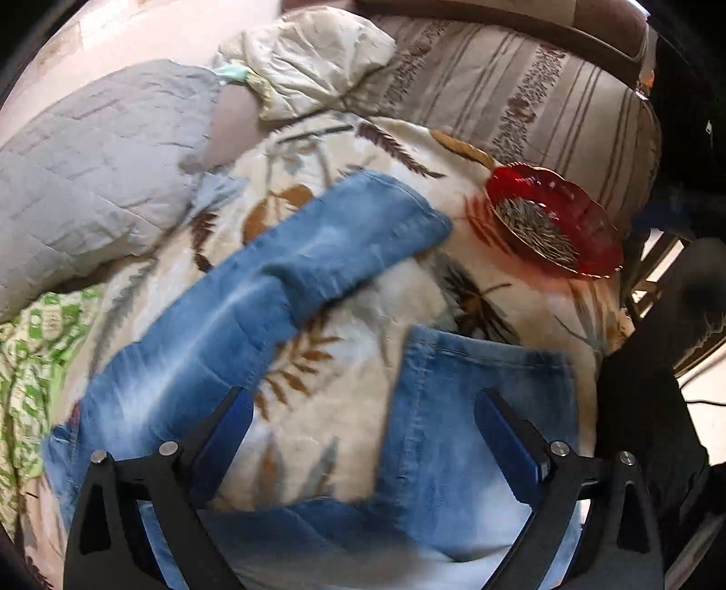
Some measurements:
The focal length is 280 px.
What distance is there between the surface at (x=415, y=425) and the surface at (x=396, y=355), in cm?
5.7 centimeters.

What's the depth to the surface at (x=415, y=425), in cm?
18.0 centimeters.

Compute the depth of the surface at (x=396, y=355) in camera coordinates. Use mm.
214 millimeters.

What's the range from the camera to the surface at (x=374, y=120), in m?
0.470 meters.

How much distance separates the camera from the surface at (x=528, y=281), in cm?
25.6 centimeters.

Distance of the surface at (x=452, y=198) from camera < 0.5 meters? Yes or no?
Yes.

